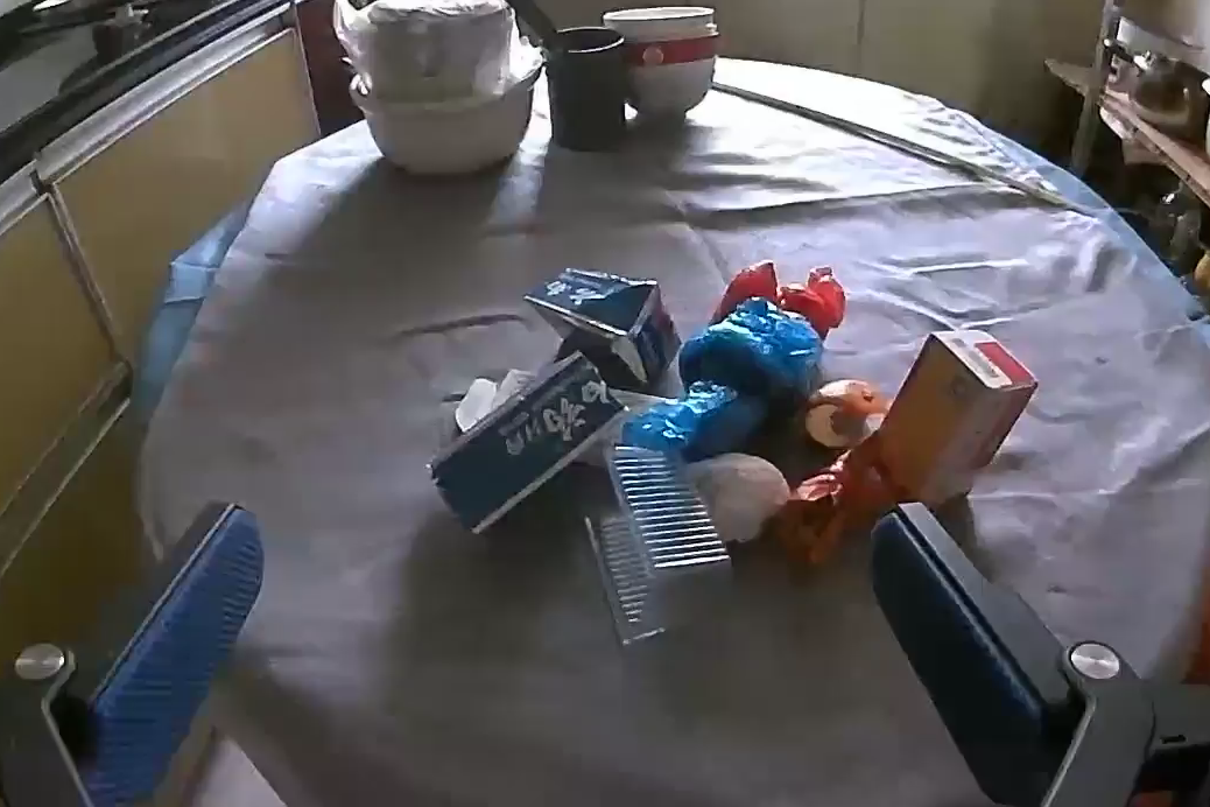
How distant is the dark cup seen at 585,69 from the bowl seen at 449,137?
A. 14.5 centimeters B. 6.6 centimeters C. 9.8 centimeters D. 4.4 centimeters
A
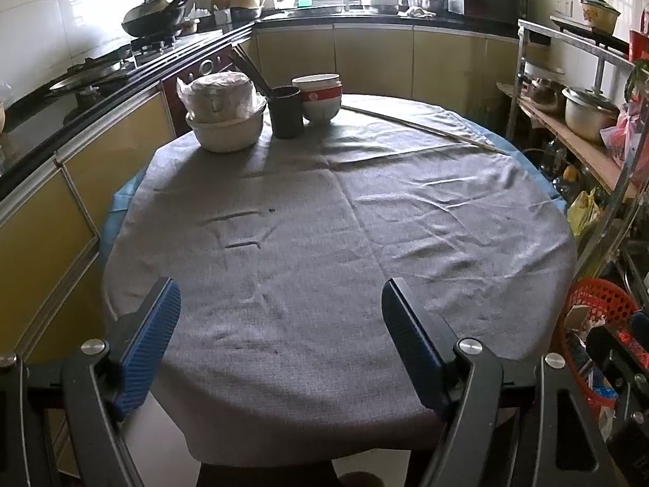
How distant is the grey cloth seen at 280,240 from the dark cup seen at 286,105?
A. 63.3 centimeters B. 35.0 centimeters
B
